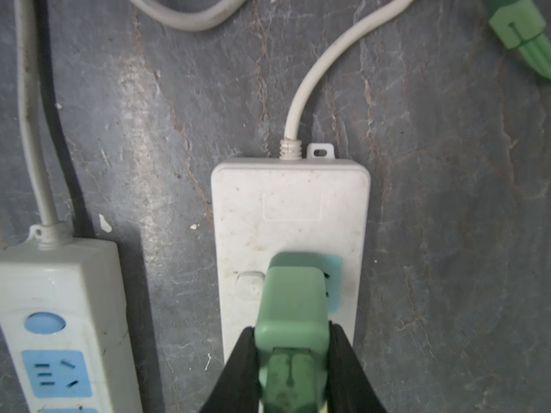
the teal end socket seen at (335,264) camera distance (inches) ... 5
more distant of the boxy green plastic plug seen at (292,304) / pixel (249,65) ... pixel (249,65)
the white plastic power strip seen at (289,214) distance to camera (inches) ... 5
